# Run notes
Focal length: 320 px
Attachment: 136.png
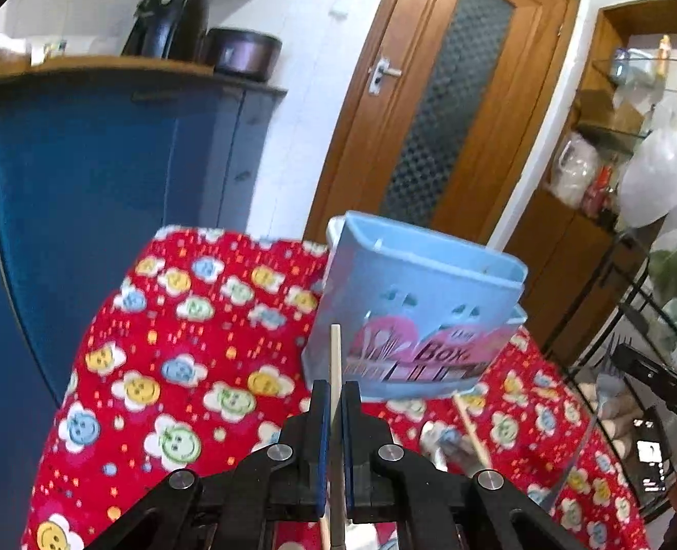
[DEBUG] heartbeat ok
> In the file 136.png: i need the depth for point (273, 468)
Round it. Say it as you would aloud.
three inches
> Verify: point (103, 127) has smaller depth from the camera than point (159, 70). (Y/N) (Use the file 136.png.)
Y
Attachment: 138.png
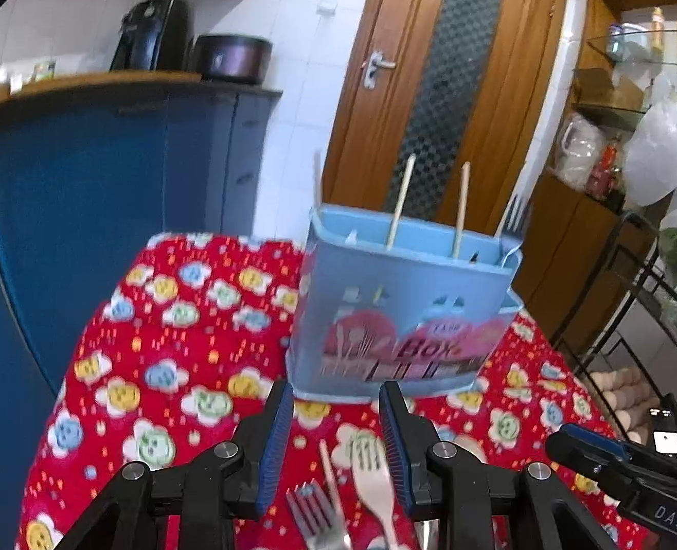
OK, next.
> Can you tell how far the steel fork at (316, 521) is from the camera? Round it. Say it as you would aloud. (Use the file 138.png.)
six inches
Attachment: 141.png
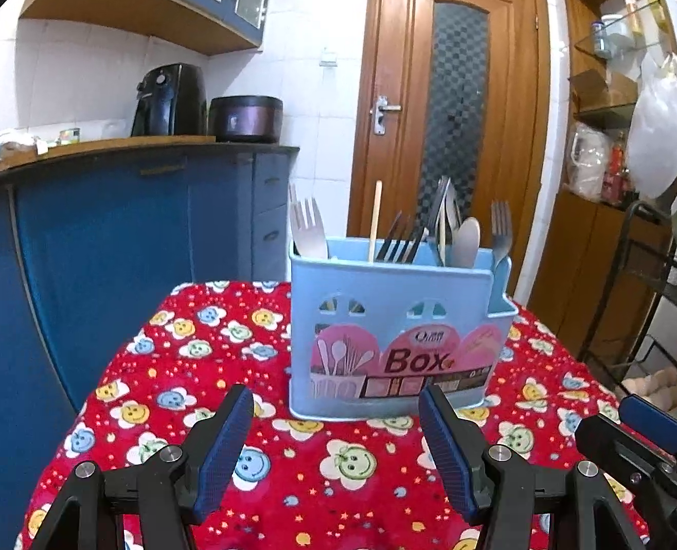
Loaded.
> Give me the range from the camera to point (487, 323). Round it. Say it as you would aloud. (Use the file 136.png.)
nine inches
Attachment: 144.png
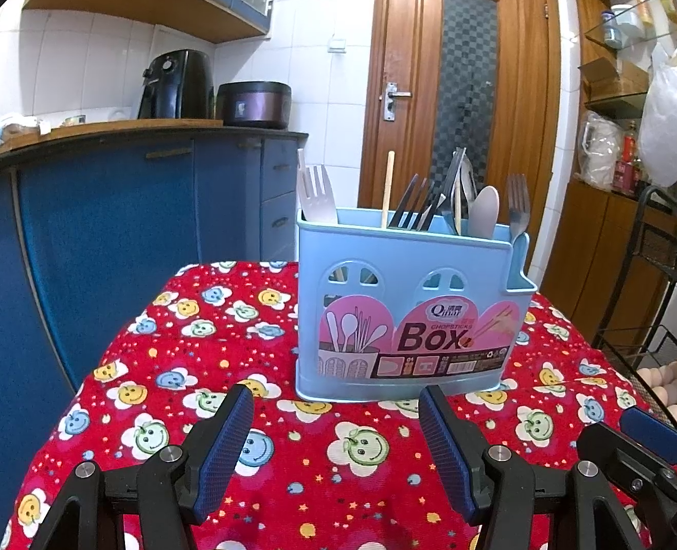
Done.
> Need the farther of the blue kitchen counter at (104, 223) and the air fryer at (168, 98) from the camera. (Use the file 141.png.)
the air fryer
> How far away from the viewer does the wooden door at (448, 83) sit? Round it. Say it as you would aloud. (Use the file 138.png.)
forty-four inches
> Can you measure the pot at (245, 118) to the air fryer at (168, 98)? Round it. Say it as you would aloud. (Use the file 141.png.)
fourteen inches
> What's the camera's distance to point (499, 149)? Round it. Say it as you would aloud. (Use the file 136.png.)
forty-nine inches
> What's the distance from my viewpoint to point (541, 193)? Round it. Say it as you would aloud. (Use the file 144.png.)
forty-eight inches
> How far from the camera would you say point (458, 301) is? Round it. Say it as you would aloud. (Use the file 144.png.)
eight inches
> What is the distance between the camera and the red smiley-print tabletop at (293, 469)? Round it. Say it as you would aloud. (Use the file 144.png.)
seven inches
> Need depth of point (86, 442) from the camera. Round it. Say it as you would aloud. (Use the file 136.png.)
five inches
